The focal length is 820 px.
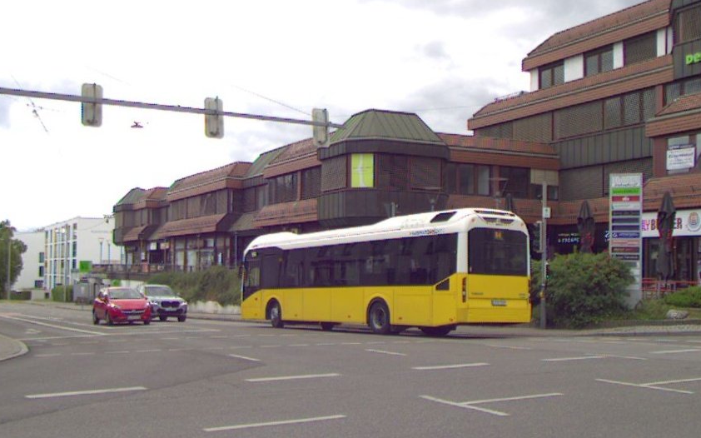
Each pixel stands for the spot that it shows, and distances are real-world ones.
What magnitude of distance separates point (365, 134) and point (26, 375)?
32.3 m

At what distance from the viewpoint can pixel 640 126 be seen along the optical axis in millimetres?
37876

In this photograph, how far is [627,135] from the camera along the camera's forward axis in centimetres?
4514

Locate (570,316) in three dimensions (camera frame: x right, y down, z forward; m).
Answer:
(6.41, 2.76, 24.77)

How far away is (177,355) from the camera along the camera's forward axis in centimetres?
1408

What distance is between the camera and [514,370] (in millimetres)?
11635

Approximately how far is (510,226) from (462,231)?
62.9 inches

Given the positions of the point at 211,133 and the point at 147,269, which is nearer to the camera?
the point at 211,133

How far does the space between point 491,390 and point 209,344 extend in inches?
338

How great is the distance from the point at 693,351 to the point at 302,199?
35219 mm

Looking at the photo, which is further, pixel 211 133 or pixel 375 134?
pixel 375 134

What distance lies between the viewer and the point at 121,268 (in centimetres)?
7560

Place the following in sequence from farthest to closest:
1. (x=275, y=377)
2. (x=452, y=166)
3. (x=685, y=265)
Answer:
(x=452, y=166), (x=685, y=265), (x=275, y=377)

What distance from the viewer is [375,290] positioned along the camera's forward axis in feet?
78.0

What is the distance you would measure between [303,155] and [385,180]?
766 cm

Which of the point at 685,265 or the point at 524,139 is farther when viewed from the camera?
the point at 524,139

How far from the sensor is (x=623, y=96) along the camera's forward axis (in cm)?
4822

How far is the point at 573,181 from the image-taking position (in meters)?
48.8

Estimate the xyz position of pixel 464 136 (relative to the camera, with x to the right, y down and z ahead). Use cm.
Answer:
(629, -447, 4730)

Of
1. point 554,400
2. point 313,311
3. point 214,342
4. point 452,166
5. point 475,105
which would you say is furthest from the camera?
point 475,105

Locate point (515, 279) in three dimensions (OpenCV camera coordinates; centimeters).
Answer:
(428, 154, 2208)

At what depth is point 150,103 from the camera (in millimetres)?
20160

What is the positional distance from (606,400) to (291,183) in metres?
45.5
